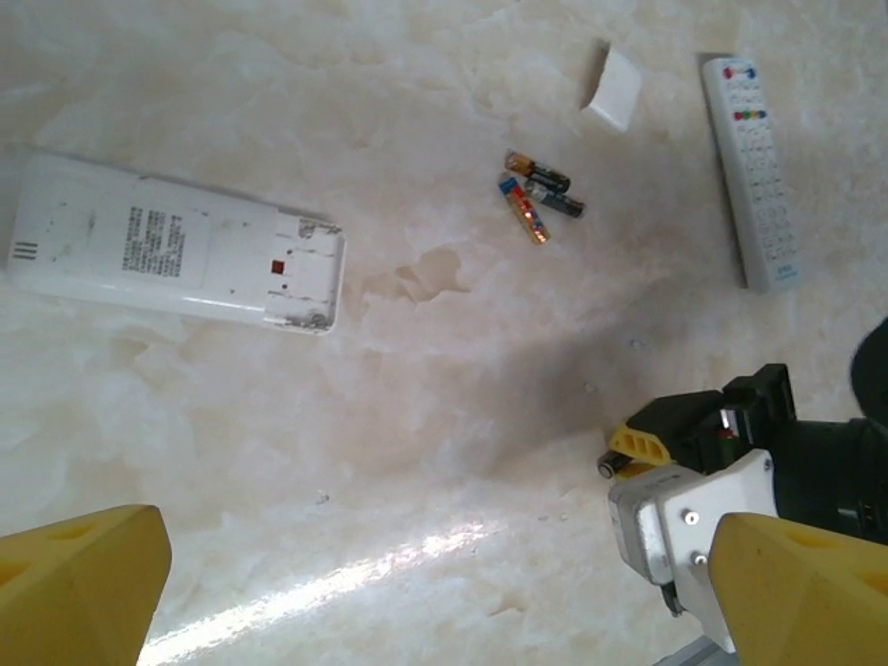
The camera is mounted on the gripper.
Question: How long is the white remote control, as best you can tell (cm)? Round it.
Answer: 18 centimeters.

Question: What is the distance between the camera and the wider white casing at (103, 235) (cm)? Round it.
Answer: 21 centimeters.

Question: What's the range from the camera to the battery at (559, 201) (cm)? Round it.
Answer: 33 centimeters.

